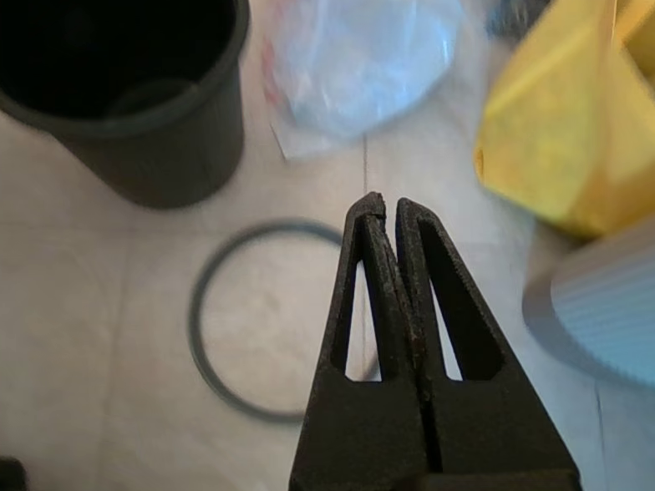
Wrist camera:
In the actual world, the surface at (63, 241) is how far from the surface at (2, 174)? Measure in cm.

12.8 centimeters.

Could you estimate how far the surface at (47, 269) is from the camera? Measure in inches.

27.3 inches.

